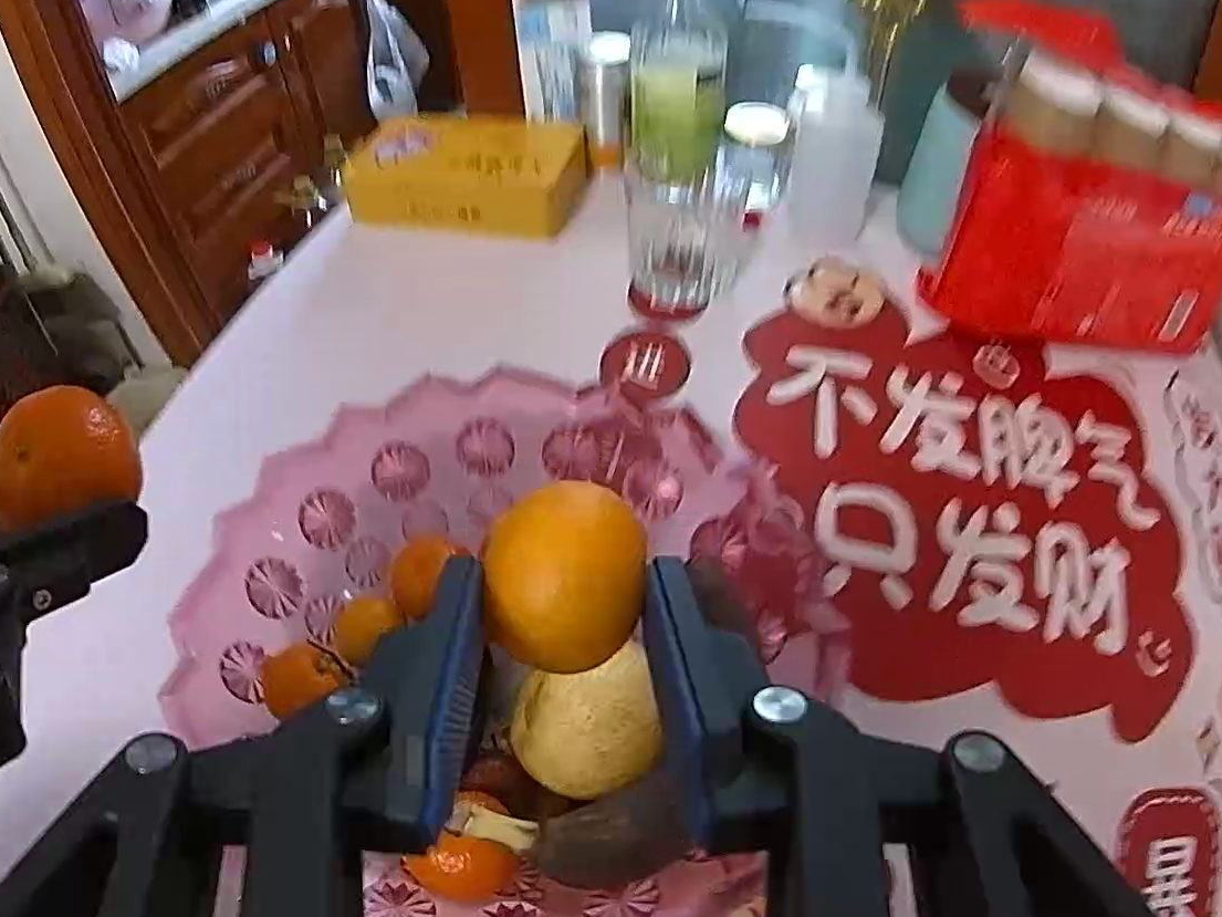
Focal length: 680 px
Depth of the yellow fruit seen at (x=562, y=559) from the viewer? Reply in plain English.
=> From the lens, the yellow fruit seen at (x=562, y=559) is about 11.3cm away.
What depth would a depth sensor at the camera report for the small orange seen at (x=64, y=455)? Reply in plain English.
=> The scene depth at the small orange seen at (x=64, y=455) is 12.7cm.
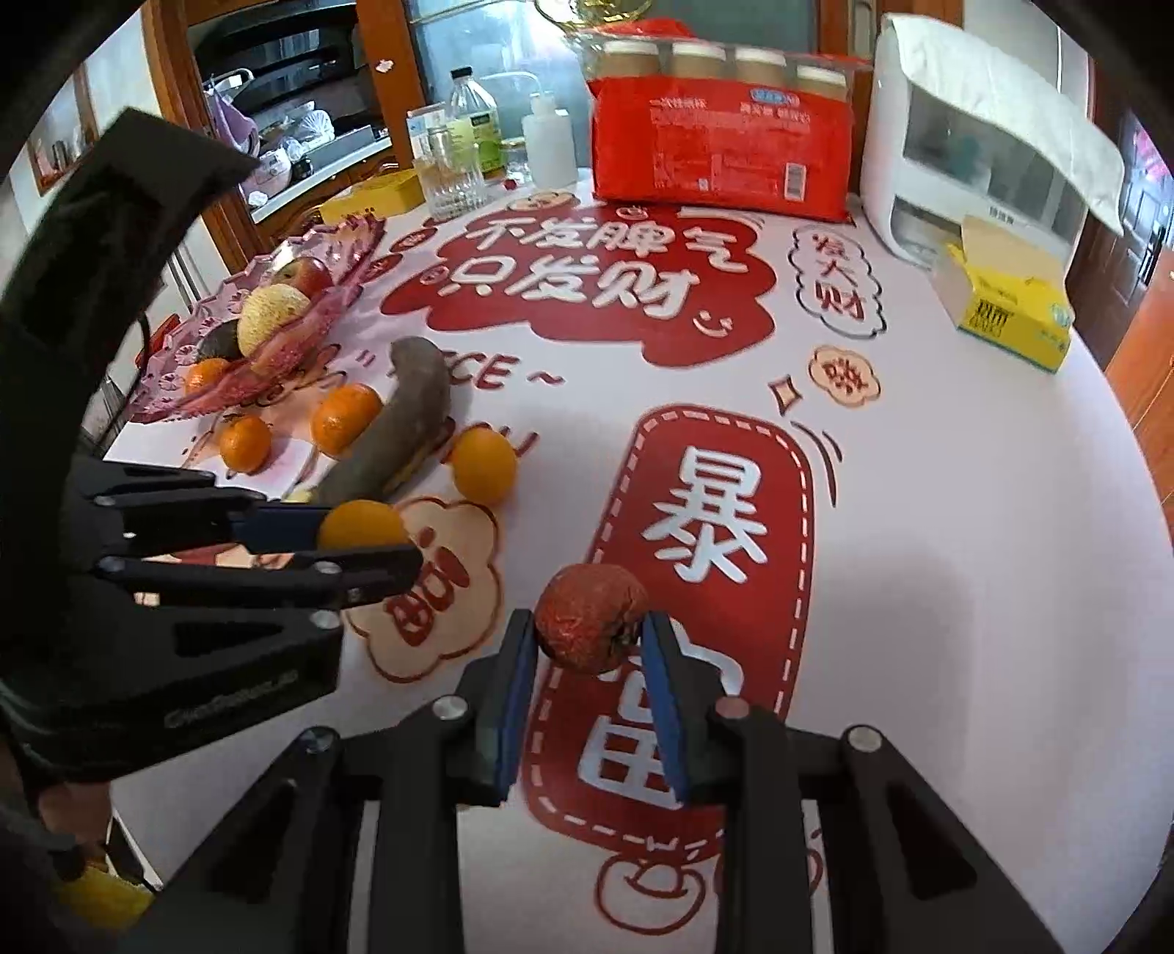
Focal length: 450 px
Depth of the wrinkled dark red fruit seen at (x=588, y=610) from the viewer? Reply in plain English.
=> From the lens, the wrinkled dark red fruit seen at (x=588, y=610) is about 11.2cm away.
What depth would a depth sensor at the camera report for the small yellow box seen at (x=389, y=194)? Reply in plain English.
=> The scene depth at the small yellow box seen at (x=389, y=194) is 47.2cm.
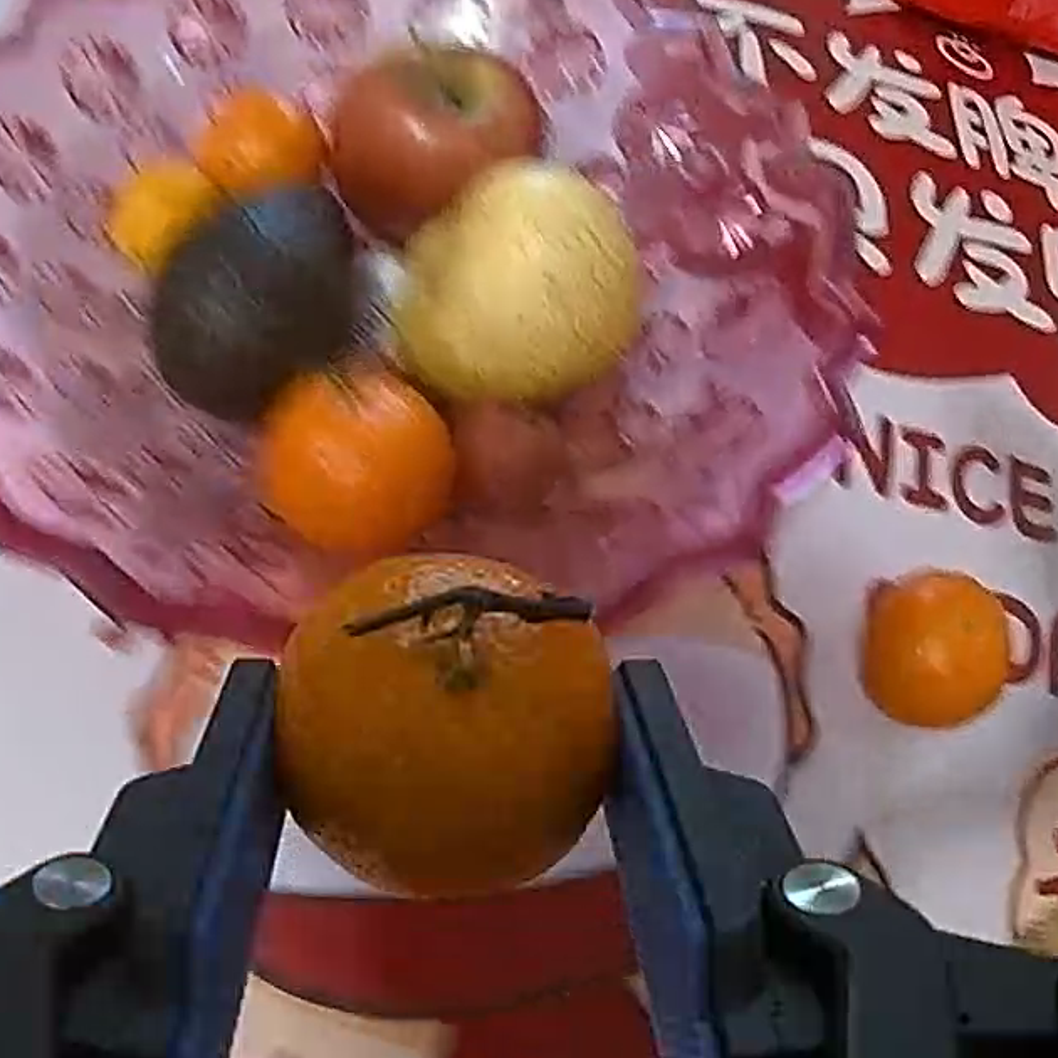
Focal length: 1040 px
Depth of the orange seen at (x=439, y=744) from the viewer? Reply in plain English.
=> From the lens, the orange seen at (x=439, y=744) is about 10.0cm away.
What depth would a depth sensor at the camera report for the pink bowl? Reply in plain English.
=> The scene depth at the pink bowl is 26.4cm.
